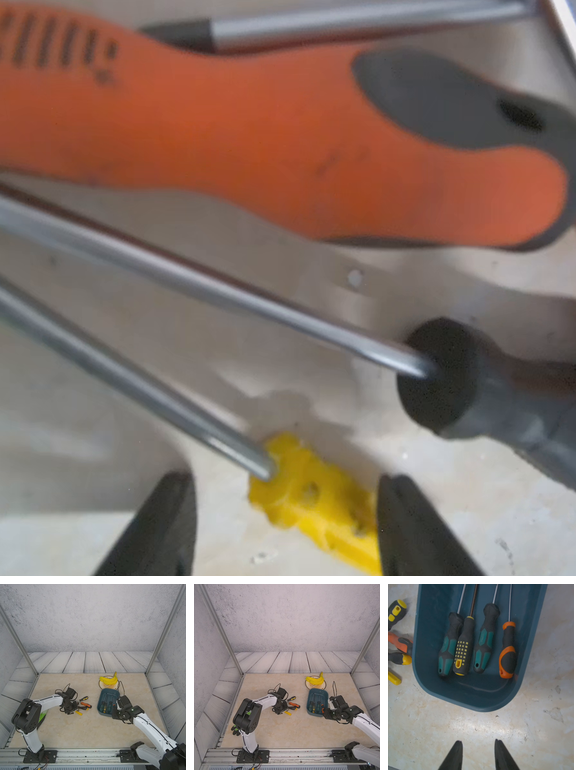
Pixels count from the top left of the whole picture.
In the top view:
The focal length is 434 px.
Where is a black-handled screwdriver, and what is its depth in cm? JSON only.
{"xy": [544, 421], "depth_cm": 8.6}
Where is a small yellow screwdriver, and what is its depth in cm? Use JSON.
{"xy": [314, 502], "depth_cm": 9.1}
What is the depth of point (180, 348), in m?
0.080
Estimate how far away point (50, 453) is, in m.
0.082
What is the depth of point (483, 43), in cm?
7.1
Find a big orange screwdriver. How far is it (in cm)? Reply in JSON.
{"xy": [242, 127], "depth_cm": 4.9}
